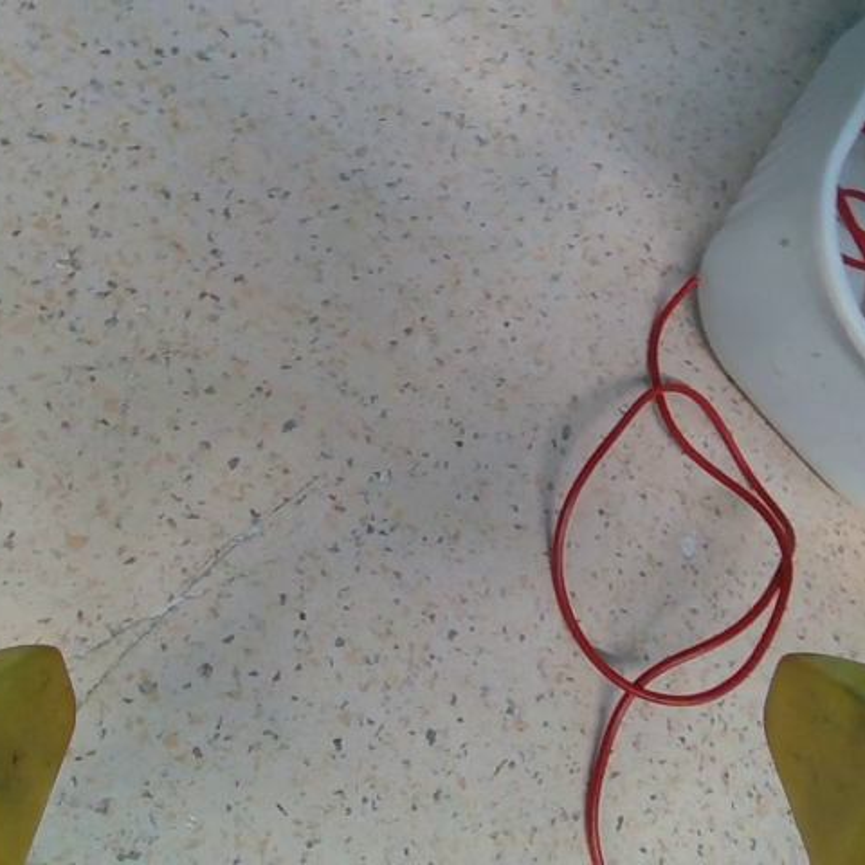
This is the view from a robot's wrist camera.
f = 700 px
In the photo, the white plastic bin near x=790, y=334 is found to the right of the gripper.
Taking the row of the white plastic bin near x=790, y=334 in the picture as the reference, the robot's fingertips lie below it.
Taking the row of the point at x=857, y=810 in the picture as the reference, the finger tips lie above it.
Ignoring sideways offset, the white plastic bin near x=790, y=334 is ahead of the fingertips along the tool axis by 16.5 cm.
